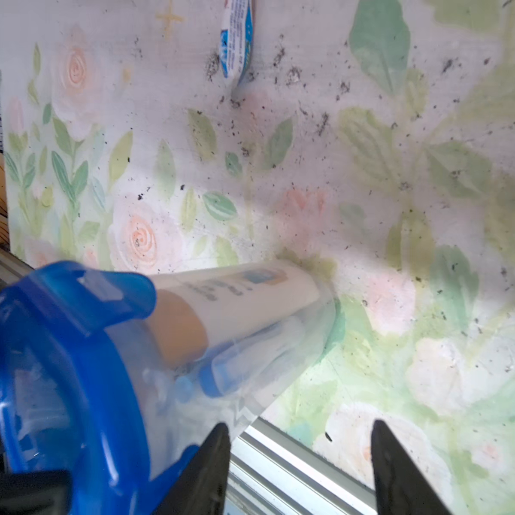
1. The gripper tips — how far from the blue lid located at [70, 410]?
approximately 6.8 cm
